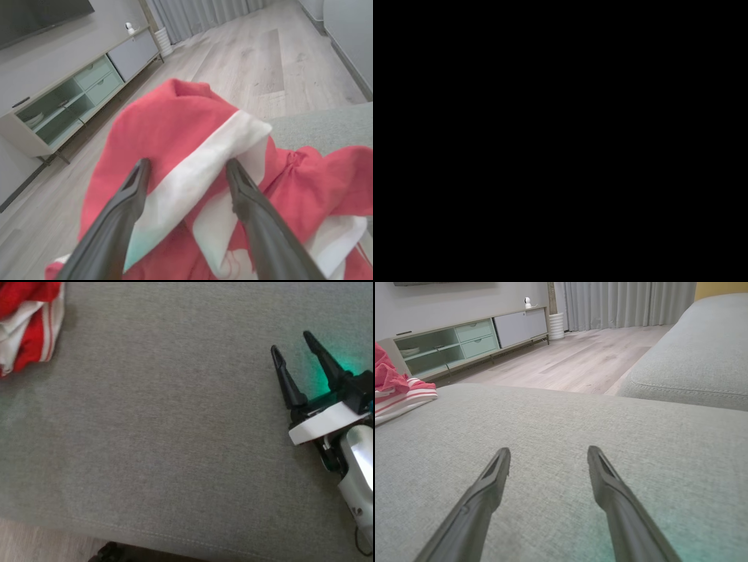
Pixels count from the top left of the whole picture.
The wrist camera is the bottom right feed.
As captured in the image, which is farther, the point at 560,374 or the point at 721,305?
the point at 560,374

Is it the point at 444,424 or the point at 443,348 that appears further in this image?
the point at 443,348

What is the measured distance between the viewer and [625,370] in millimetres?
1474

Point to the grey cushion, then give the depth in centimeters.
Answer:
[530,414], 22.6 centimeters

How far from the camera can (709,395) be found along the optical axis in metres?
0.330

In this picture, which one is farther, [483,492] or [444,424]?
[444,424]

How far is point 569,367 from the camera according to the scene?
173.4 centimetres

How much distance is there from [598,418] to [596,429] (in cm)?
2.3

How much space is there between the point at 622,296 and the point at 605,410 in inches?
141.44

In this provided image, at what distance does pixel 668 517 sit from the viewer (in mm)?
97

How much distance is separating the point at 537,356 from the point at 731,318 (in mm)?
1906

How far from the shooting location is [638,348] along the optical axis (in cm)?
199.0

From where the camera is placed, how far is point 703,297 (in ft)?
6.622

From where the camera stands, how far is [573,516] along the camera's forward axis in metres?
0.103

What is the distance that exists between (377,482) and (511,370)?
6.193 ft

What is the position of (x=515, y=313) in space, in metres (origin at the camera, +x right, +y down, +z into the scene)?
(-0.536, -1.266, 2.283)

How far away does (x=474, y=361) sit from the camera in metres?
1.986

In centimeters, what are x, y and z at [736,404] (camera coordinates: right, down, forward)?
(27.1, -2.7, 31.1)
